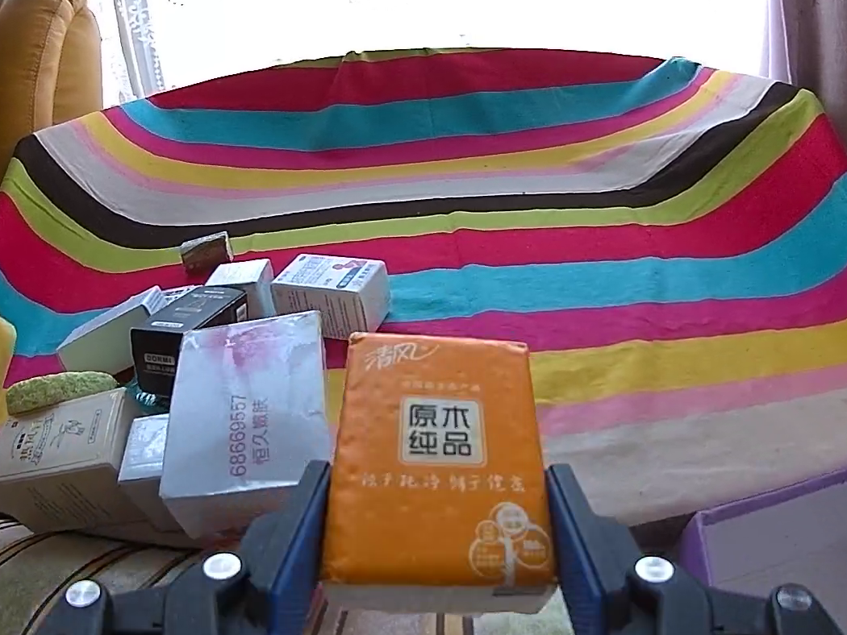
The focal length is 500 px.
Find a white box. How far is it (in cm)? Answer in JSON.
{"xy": [341, 286], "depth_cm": 30.2}
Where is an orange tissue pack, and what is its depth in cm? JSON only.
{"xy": [435, 516], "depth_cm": 10.1}
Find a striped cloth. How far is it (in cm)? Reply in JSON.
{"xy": [673, 228], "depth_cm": 43.6}
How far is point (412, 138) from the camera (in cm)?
63.0
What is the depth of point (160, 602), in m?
0.068
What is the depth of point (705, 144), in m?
0.449
